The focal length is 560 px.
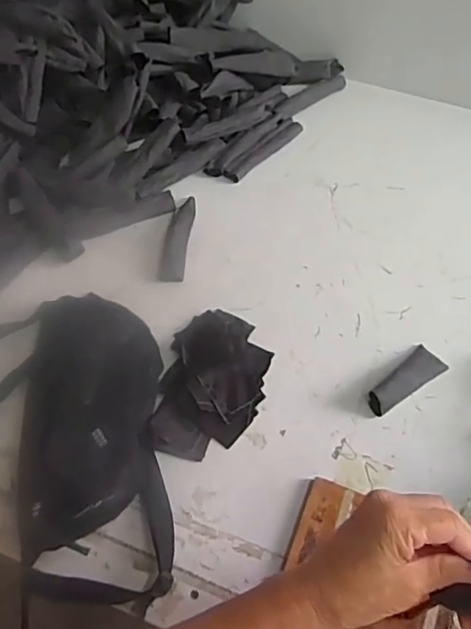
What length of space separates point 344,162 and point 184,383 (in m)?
0.44

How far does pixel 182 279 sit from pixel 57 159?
29.1 cm

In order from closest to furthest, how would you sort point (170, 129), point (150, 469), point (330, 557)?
point (330, 557) → point (150, 469) → point (170, 129)

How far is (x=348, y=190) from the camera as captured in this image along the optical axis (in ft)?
2.73

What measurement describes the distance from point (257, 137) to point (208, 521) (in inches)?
22.27

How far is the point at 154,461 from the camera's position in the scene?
1.954 feet

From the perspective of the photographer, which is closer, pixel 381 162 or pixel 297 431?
pixel 297 431

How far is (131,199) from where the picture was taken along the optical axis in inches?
30.89

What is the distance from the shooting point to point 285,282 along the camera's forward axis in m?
0.73

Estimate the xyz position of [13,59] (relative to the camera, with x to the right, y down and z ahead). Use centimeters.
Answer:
(-29.5, -33.7, 75.7)

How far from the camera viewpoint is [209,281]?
72.9cm

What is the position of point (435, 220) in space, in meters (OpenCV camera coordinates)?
(0.277, -0.131, 0.779)

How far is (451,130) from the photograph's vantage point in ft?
2.98

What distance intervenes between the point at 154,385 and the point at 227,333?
0.11m

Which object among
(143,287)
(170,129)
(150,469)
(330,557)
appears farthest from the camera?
(170,129)

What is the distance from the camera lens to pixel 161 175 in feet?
2.66

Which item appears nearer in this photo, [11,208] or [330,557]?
[330,557]

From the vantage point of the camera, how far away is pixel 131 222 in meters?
0.77

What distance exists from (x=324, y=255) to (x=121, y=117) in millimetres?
342

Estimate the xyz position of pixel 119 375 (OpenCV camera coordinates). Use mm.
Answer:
(-123, 64, 600)

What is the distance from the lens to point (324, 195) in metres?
0.82

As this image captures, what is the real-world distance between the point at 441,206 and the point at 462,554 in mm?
561

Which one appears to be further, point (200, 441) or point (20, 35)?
point (20, 35)
